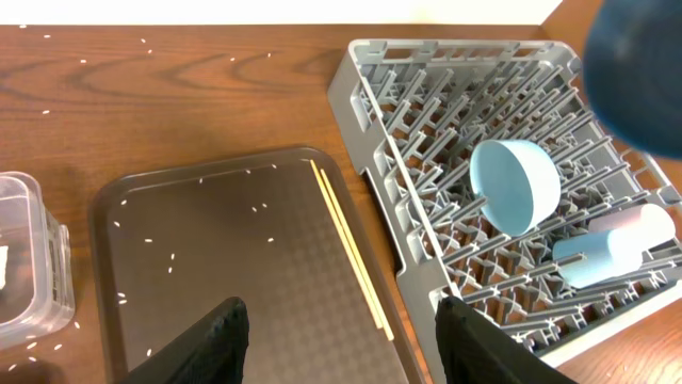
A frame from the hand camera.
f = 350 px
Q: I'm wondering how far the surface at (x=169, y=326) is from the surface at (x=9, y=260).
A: It comes to 0.165 metres.
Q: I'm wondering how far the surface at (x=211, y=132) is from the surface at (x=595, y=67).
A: It comes to 0.461 metres.
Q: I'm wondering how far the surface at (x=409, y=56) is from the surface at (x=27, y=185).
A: It comes to 0.496 metres.
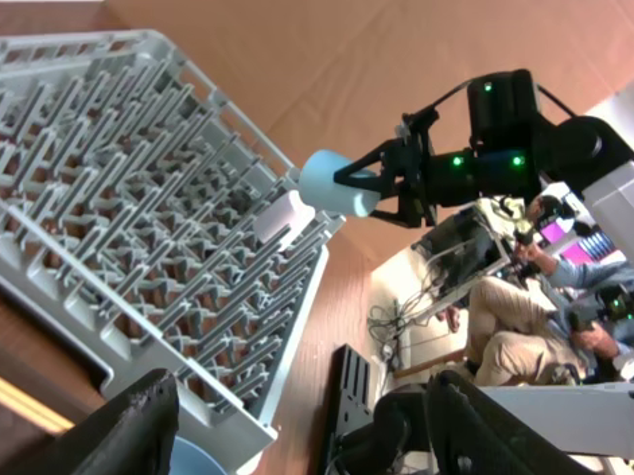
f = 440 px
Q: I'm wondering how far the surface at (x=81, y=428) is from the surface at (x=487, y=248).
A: It comes to 3.356 metres.
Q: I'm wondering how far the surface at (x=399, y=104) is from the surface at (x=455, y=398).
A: It comes to 0.852 metres.
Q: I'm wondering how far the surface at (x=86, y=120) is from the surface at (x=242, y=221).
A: It comes to 0.279 metres.
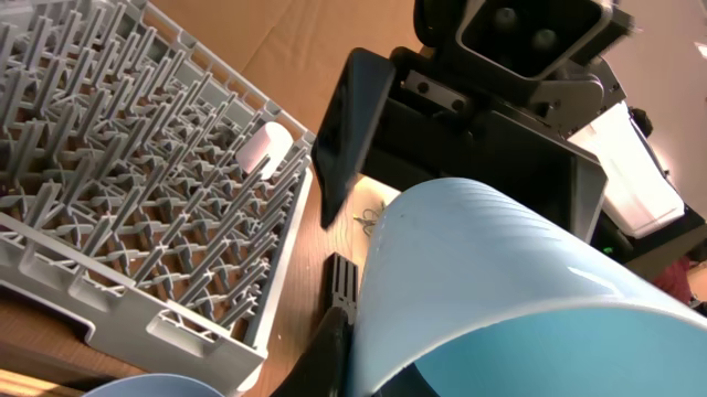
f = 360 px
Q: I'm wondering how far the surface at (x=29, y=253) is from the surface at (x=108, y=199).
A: It comes to 0.152 metres.
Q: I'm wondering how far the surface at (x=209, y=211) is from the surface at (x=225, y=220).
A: It comes to 0.031 metres.
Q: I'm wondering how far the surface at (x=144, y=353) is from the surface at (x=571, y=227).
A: It comes to 0.376 metres.
